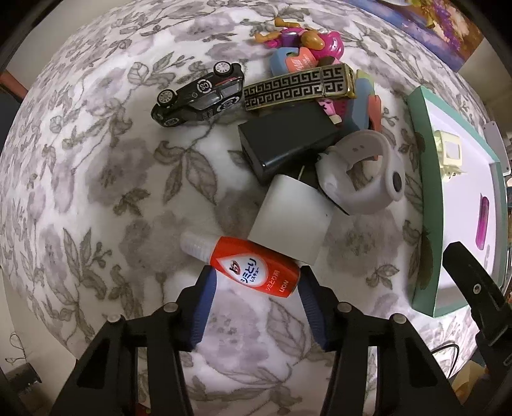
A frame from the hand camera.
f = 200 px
<question>The gripper is over the white block @ x=291, y=224 and must go to the black toy car. Which way across the image should it move, left or right?
(A) left
(B) right</question>
<answer>A</answer>
<question>Which sideways nudge to the black toy car is the risky one with the white block @ x=291, y=224 nearby, right or left from the camera's view?
(A) right
(B) left</question>
<answer>A</answer>
